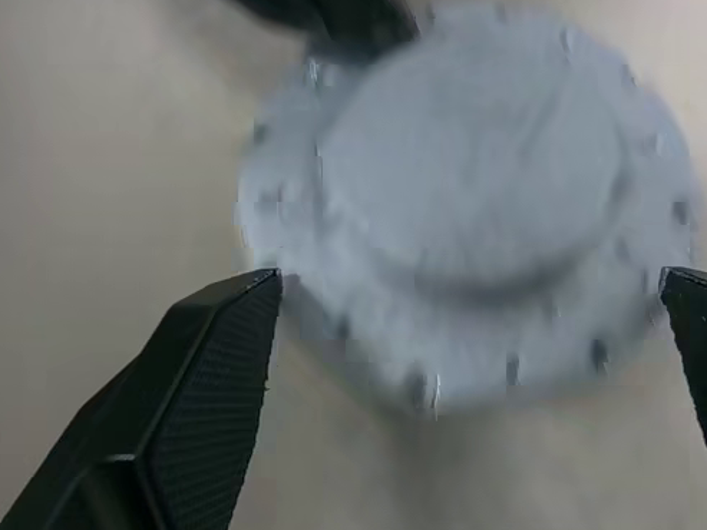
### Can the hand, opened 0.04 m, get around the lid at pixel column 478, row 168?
No

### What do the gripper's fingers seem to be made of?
They seem to be made of plastic or rubber.

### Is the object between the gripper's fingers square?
No, it's round.

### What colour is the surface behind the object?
The surface is beige.

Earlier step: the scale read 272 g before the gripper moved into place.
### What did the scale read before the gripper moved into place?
The scale read 272 g.

